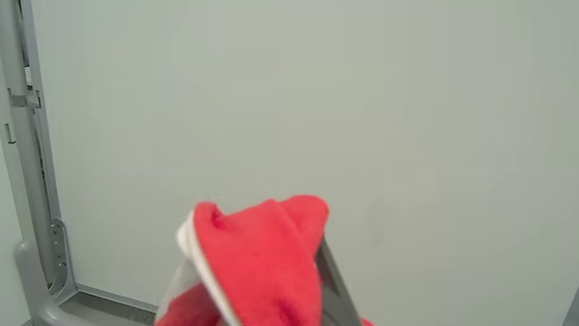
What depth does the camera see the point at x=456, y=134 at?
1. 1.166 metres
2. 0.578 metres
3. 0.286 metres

2

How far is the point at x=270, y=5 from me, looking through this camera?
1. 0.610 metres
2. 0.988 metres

1

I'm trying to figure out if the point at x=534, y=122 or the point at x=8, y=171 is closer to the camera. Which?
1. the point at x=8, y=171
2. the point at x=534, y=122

2

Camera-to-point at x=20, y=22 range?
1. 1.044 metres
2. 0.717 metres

2

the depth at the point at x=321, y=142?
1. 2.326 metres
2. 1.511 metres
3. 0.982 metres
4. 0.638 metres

4

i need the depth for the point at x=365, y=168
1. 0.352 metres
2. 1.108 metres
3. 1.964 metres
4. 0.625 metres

4

